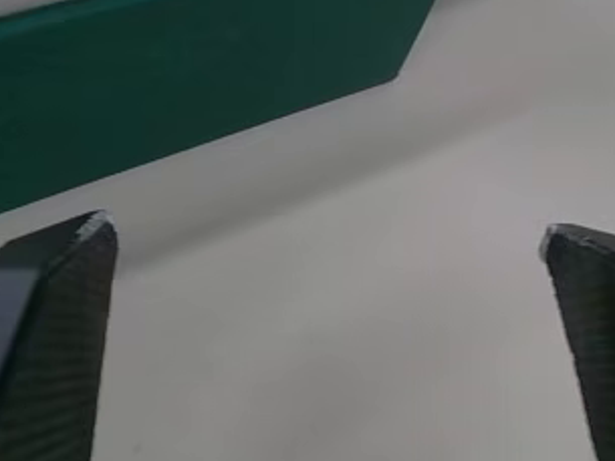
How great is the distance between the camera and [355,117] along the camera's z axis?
197mm

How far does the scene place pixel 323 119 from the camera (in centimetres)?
19.6

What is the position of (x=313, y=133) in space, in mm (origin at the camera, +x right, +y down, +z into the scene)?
(1, -24, 193)

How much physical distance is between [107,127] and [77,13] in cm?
3.5

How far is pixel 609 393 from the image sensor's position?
0.088 m

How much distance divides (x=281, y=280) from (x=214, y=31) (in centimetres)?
5.6

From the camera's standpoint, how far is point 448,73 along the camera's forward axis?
0.688 feet

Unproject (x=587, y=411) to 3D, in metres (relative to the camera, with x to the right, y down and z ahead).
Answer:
(0.033, 0.022, 0.097)

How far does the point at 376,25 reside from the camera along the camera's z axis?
17.8 centimetres

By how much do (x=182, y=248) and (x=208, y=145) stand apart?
0.093 ft

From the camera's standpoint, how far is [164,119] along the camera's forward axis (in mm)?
166

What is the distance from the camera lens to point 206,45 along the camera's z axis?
0.152 m

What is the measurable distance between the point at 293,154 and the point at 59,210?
56 millimetres

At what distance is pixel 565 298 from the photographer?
0.332ft

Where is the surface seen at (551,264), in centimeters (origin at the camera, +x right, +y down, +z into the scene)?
(3.2, 0.4, 10.5)

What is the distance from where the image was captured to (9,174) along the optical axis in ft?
0.503

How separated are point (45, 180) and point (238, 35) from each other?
51mm
